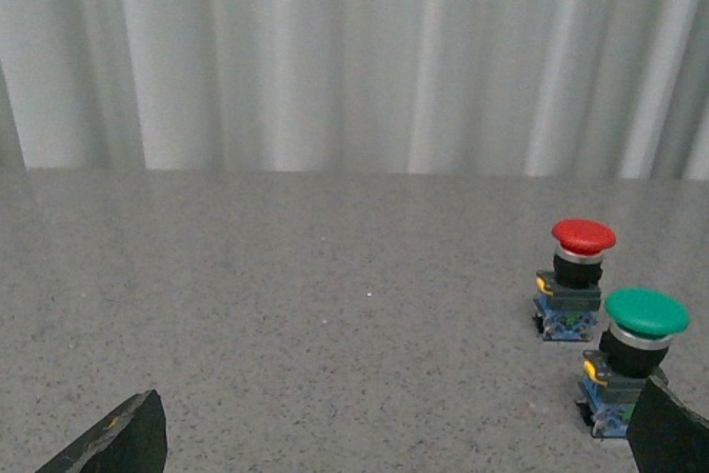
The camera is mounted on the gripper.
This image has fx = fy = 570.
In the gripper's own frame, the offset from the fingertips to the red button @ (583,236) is 14.2 cm right, 8.3 cm down and 23.9 cm forward.
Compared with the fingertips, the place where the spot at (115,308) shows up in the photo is higher.
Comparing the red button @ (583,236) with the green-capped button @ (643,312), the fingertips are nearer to the green-capped button.
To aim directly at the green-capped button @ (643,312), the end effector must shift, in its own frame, down.
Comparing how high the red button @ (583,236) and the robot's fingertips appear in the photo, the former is higher.
